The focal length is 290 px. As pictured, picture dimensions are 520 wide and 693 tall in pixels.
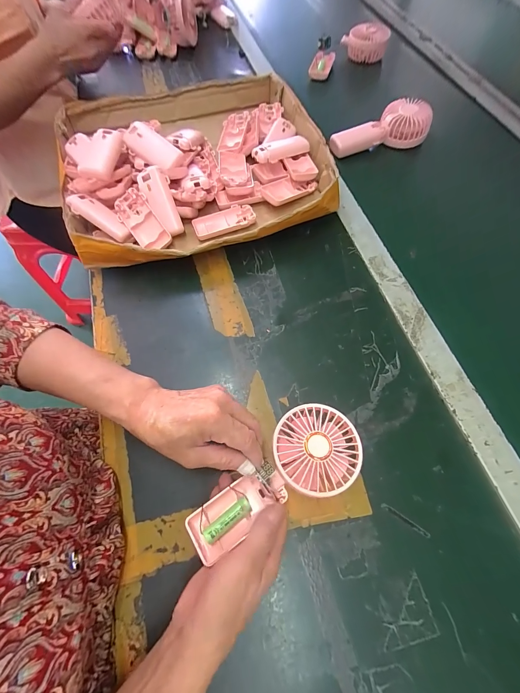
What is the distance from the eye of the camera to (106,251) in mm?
390

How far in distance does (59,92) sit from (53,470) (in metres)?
0.83

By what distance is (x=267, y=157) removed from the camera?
48.2 cm

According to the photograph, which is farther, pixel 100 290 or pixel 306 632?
pixel 100 290

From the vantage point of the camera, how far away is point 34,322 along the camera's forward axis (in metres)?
0.29

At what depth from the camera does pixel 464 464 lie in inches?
12.50

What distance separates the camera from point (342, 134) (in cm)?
54.2

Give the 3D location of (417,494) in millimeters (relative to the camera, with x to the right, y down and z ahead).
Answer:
(167, 157, 310)

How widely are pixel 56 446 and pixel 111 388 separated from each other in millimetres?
61

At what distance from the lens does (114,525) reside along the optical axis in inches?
11.01

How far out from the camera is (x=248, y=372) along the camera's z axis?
0.36 m

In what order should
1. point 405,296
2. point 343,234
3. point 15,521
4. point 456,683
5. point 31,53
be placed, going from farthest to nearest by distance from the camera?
point 31,53 → point 343,234 → point 405,296 → point 456,683 → point 15,521

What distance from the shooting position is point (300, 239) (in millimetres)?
459

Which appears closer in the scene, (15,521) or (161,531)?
(15,521)

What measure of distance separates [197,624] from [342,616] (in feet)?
0.48

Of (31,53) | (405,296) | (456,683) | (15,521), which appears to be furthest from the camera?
(31,53)

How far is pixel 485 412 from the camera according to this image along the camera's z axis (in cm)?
33.3

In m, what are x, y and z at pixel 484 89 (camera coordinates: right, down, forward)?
(0.472, -0.541, 0.612)

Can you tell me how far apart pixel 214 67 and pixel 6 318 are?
85.2cm

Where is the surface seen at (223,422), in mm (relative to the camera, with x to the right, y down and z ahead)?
(-30, 62, 238)

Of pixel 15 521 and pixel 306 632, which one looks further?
pixel 306 632

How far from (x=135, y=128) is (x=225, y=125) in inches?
6.95

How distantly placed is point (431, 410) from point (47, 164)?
0.94 meters
